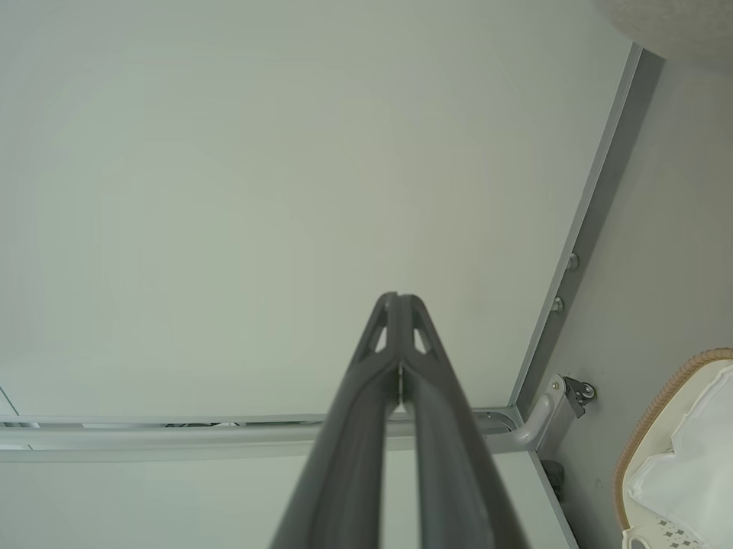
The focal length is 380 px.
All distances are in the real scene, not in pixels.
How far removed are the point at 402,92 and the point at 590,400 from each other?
0.664m

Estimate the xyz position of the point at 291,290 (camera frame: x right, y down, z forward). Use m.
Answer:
(-0.142, 0.030, 0.720)

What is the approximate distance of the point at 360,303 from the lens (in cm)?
74.9

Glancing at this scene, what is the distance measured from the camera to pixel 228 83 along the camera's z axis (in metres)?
0.539

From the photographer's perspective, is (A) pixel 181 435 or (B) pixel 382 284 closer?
(B) pixel 382 284

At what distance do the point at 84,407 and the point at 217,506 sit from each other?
0.395m

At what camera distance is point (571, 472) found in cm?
78.6

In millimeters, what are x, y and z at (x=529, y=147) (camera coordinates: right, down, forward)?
(271, -211, 603)

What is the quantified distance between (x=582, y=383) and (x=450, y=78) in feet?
2.014

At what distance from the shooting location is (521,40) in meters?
0.523

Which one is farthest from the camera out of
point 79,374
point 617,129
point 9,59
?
point 79,374

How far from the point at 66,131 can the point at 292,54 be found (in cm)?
34.6

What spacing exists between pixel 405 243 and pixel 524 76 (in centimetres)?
32.7

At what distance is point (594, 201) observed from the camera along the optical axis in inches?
28.69

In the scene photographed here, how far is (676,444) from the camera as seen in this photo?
409mm

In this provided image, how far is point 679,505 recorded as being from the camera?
420mm

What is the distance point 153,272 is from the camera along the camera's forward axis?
0.670 meters

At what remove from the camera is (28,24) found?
476 millimetres

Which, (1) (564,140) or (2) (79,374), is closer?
(1) (564,140)

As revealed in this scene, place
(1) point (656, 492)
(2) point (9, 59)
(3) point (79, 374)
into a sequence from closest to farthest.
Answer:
(1) point (656, 492), (2) point (9, 59), (3) point (79, 374)

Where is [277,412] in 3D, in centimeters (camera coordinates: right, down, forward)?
(-20.5, 32.0, 87.7)

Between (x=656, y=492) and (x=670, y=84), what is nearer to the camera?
(x=656, y=492)

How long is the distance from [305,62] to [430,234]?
34.1cm
